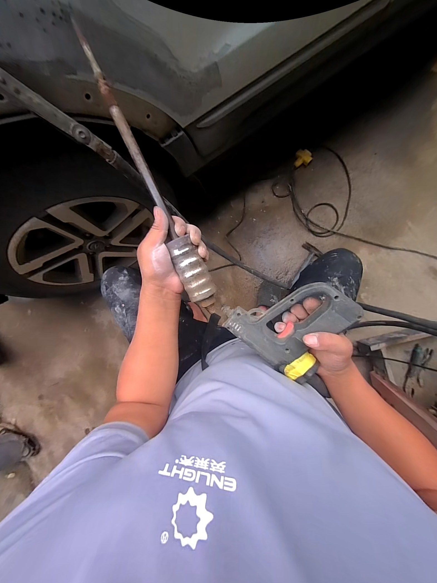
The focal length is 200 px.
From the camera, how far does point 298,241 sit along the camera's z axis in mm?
982

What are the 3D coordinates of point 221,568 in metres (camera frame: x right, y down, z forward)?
(0.002, 0.189, 0.135)

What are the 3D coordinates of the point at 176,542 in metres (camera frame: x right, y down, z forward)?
(-0.031, 0.184, 0.145)

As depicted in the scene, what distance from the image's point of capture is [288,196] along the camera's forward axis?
39.36 inches

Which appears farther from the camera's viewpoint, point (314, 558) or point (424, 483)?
point (424, 483)

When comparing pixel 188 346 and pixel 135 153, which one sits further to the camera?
pixel 188 346

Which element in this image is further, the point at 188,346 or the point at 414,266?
the point at 414,266

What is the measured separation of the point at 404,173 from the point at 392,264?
0.468 m

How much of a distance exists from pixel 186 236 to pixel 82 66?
291 mm

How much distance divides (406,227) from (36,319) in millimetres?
1875

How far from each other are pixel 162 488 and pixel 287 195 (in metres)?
1.127

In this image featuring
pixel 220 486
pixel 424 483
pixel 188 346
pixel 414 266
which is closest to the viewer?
pixel 220 486

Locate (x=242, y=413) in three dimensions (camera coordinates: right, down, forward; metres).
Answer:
(0.032, 0.163, 0.264)

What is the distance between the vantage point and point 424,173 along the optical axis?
99.9cm

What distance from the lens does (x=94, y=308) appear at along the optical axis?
1.005 metres

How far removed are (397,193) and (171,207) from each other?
1.144 m

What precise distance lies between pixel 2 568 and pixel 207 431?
0.164 metres

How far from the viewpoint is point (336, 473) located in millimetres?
194

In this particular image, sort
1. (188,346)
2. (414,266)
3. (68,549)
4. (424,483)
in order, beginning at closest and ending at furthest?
(68,549) < (424,483) < (188,346) < (414,266)

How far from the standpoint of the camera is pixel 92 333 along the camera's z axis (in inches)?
39.49

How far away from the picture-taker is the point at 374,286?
919mm

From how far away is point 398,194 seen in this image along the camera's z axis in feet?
3.206

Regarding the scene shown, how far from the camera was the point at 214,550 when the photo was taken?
142 mm
